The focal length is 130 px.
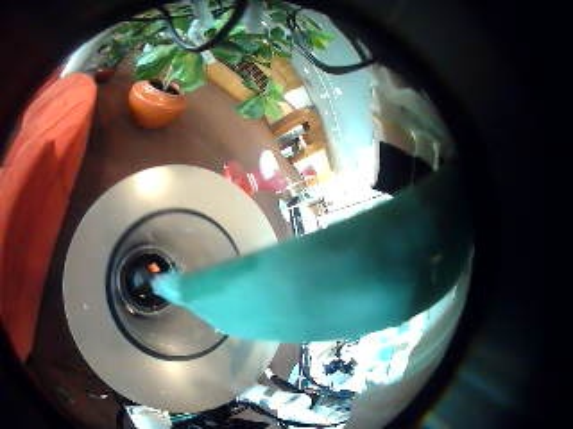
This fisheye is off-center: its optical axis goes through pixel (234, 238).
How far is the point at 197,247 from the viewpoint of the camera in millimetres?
150

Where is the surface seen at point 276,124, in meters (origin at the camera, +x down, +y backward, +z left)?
(-5.397, -4.928, -2.032)

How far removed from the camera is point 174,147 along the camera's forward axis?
4.128 feet

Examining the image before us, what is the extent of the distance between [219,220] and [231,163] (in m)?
1.089

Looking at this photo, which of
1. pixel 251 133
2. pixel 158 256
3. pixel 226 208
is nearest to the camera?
pixel 158 256

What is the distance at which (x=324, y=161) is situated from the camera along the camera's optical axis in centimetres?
426.2

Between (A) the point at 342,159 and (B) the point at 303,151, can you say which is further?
(B) the point at 303,151

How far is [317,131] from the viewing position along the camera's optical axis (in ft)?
13.251

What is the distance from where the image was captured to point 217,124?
6.821 feet

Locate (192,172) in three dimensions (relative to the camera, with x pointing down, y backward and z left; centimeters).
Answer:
(-23.2, -43.2, 14.5)

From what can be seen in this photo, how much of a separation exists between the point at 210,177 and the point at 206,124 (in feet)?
7.265

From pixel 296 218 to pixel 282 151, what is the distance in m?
4.163

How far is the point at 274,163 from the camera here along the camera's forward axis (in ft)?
4.147

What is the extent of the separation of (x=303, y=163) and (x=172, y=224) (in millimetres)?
6614

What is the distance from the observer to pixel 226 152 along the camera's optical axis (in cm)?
199.9

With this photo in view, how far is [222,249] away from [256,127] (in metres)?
5.532

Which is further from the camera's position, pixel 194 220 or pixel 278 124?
pixel 278 124

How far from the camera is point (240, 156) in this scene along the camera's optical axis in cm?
233.0

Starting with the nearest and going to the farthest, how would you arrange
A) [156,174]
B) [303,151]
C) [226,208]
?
[156,174], [226,208], [303,151]

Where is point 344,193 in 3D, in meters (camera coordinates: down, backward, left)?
(-1.590, -3.799, -3.990)

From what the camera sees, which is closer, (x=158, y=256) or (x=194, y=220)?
(x=194, y=220)

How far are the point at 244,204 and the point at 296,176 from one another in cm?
615.1

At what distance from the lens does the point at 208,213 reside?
445mm
